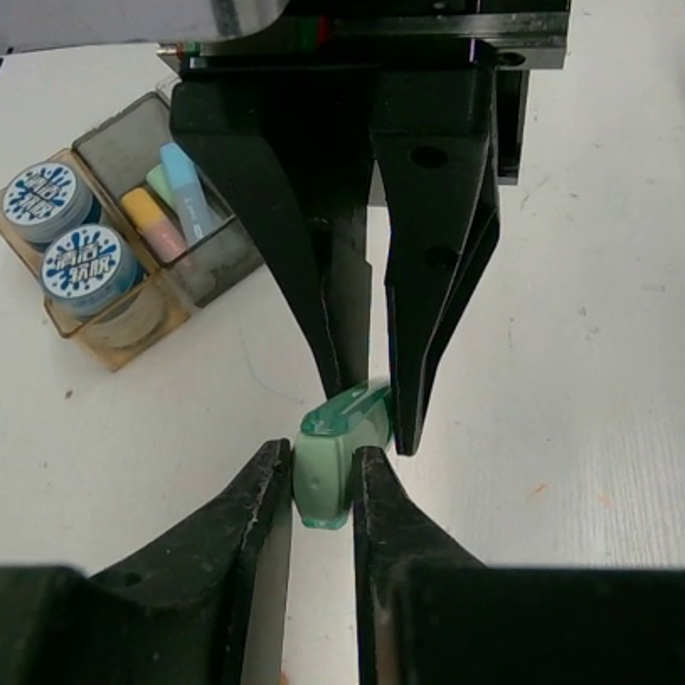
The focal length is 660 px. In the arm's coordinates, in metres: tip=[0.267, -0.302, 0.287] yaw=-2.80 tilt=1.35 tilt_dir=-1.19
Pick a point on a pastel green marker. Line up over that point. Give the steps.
Pastel green marker: at (352, 421)
Spot straight below the gripper: (325, 460)
Gap right in the image ≈ 0.007 m
Gap up in the image ≈ 0.009 m
Image right, in the arm's axes = (cos(yaw), sin(yaw)) = (cos(-2.80), sin(-2.80)) = (-0.942, -0.335)
Image up, in the arm's axes = (-sin(yaw), cos(yaw)) = (0.335, -0.942)
Move = gap right × image right + gap up × image up = 0.007 × (-0.942, -0.335) + 0.009 × (0.335, -0.942) = (-0.004, -0.011) m
New position = tip + move = (0.267, -0.302) + (-0.004, -0.011) = (0.263, -0.313) m
Length of the move = √((-0.004)² + (-0.011)²) = 0.012 m
Lined up to begin with (within 0.02 m)? 0.012 < 0.02, so yes
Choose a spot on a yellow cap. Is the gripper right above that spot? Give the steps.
Yellow cap: at (143, 211)
Spot straight below the gripper: (325, 460)
Gap right in the image ≈ -0.207 m
Gap up in the image ≈ 0.311 m
Image right, in the arm's axes = (cos(yaw), sin(yaw)) = (cos(-2.80), sin(-2.80)) = (-0.942, -0.335)
Image up, in the arm's axes = (-sin(yaw), cos(yaw)) = (0.335, -0.942)
Move = gap right × image right + gap up × image up = -0.207 × (-0.942, -0.335) + 0.311 × (0.335, -0.942) = (0.299, -0.224) m
New position = tip + move = (0.267, -0.302) + (0.299, -0.224) = (0.566, -0.526) m
Length of the move = √(0.299² + (-0.224)²) = 0.374 m
Lined up (within 0.02 m)? 0.374 ≥ 0.02, so no
